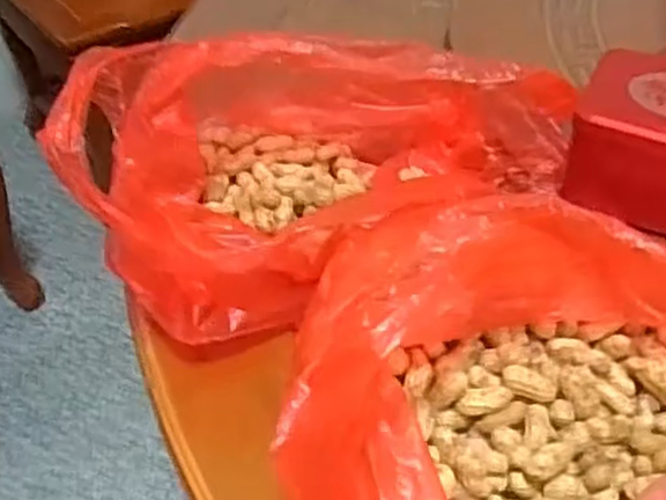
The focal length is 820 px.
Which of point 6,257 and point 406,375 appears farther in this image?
point 6,257

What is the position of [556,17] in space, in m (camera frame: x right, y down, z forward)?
(0.193, -0.200, 0.705)

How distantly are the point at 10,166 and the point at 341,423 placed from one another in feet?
5.895

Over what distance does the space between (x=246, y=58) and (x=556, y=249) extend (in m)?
0.226

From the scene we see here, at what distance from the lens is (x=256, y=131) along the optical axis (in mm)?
614

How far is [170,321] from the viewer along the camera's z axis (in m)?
0.470

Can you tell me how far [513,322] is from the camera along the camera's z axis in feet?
1.332

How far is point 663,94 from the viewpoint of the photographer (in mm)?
479

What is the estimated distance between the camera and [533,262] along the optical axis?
394mm

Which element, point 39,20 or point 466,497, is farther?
point 39,20

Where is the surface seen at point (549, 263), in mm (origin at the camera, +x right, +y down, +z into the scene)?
(106, 6, 399)

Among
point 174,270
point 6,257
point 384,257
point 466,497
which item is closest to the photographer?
point 466,497

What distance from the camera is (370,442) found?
34.9cm

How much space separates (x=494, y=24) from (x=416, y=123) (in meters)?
0.167

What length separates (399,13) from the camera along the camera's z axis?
80.3cm

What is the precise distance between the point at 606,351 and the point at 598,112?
0.458 feet

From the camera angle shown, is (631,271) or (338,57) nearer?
(631,271)

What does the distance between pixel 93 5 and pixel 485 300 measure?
159.6 centimetres

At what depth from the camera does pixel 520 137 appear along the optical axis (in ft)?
1.800

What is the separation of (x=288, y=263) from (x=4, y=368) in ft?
3.586

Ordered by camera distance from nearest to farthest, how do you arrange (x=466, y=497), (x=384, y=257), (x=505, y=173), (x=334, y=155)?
1. (x=466, y=497)
2. (x=384, y=257)
3. (x=505, y=173)
4. (x=334, y=155)

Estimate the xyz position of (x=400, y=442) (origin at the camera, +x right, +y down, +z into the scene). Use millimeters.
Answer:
(29, 83, 353)

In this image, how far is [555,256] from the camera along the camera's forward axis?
398 mm
